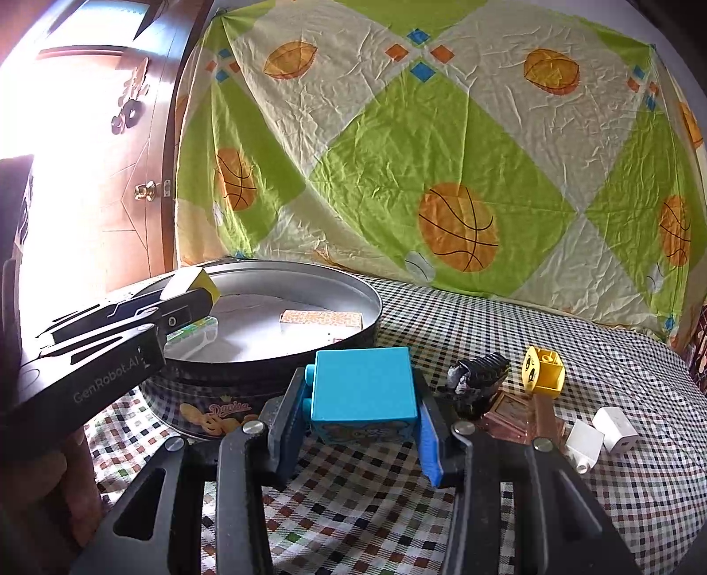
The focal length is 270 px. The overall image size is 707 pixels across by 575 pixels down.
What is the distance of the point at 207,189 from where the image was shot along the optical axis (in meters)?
0.630

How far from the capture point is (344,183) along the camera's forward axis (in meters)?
0.512

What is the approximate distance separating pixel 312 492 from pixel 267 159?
0.623 meters

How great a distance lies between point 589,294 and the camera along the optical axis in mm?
390

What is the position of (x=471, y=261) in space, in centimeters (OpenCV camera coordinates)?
(21.7, -5.1, 47.1)

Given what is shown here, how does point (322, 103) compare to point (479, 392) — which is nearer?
point (479, 392)

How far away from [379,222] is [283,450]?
0.485 metres

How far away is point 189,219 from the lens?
659 millimetres

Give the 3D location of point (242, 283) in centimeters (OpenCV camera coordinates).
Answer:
(-16.3, -0.7, 37.5)

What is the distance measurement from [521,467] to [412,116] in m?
0.527

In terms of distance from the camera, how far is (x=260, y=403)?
0.152 metres

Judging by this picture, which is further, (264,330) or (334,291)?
(334,291)

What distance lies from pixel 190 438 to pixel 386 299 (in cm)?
36.4

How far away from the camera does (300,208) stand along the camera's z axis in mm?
573

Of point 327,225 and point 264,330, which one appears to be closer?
point 264,330

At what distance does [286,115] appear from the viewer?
0.499 metres

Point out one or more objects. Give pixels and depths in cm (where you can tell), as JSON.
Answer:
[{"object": "checked worktop", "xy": [597, 501]}, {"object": "blue block", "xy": [363, 383], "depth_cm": 9.7}]

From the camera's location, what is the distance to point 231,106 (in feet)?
1.746
